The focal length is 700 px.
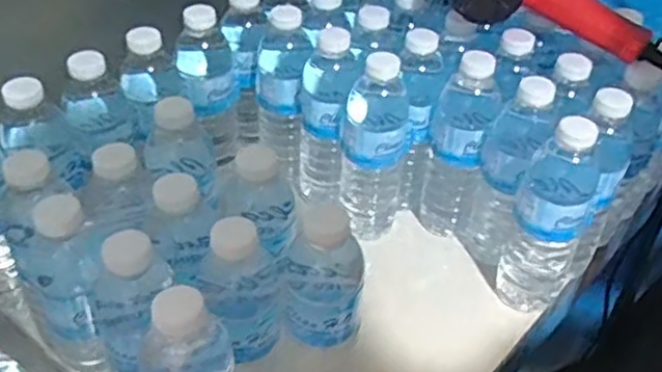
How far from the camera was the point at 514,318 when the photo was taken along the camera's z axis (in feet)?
2.218

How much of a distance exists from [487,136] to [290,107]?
0.208 meters

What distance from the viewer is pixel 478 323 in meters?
0.680

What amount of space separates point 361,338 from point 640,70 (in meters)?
0.354

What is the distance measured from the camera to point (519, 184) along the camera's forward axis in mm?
642

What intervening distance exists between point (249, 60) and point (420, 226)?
0.843ft

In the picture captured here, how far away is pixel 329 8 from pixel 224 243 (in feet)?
1.186

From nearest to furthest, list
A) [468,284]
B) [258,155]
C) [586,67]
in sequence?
[258,155] → [586,67] → [468,284]

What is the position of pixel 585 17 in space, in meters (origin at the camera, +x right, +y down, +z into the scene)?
(0.240, -0.159, 0.661)

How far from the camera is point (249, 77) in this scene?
76.2cm

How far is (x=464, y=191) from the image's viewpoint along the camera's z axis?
0.737 metres

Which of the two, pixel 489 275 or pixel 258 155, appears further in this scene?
pixel 489 275

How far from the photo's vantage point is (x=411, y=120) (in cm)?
69.2

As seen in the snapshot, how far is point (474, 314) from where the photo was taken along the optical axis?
27.20 inches

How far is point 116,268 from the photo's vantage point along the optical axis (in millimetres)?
450

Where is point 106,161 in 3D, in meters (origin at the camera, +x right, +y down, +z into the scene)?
(-0.166, -0.018, 0.519)

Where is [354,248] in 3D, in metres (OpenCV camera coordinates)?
(0.017, 0.045, 0.502)

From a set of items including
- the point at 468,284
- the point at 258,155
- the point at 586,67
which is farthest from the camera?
the point at 468,284

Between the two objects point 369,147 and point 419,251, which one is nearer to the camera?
point 369,147

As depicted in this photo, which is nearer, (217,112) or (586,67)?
(586,67)

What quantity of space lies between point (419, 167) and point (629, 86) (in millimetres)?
220

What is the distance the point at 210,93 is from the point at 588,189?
38.4 cm

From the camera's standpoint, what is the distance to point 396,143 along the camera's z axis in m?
0.660
